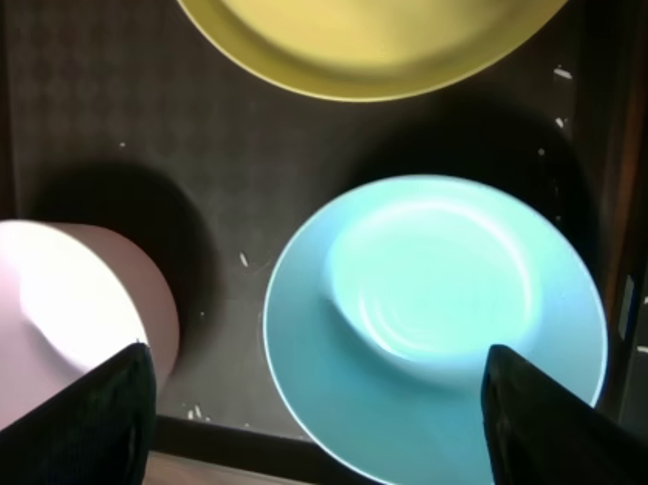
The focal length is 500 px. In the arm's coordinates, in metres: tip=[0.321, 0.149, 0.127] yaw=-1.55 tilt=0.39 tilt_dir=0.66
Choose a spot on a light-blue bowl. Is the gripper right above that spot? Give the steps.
Light-blue bowl: pixel (429, 274)
Where the gripper would land: (384, 250)
Error right in the picture ≈ 0.020 m
Error up in the picture ≈ -0.009 m
Picture right, in the arm's axes = (cos(yaw), sin(yaw)) = (cos(-1.55), sin(-1.55)) = (0.021, -1.000)
Picture up, in the arm's axes = (-sin(yaw), cos(yaw)) = (1.000, 0.021)
Move = error right * picture right + error up * picture up = 0.020 * (0.021, -1.000) + (-0.009) * (1.000, 0.021) = (-0.009, -0.020) m
New position = tip + move = (0.321, 0.149) + (-0.009, -0.020) = (0.312, 0.129) m
Distance to move = sqrt((-0.009)^2 + (-0.020)^2) = 0.022 m
Lined up (within 0.02 m)? 0.022 >= 0.02, so no
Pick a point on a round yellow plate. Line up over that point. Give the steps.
Round yellow plate: pixel (364, 14)
Where the gripper would land: (384, 250)
Error right in the picture ≈ -0.010 m
Error up in the picture ≈ 0.100 m
Picture right, in the arm's axes = (cos(yaw), sin(yaw)) = (cos(-1.55), sin(-1.55)) = (0.021, -1.000)
Picture up, in the arm's axes = (-sin(yaw), cos(yaw)) = (1.000, 0.021)
Move = error right * picture right + error up * picture up = -0.010 * (0.021, -1.000) + 0.100 * (1.000, 0.021) = (0.100, 0.012) m
New position = tip + move = (0.321, 0.149) + (0.100, 0.012) = (0.421, 0.161) m
Distance to move = sqrt(0.100^2 + 0.012^2) = 0.101 m
Lined up before moving (within 0.02 m)? 0.101 >= 0.02, so no
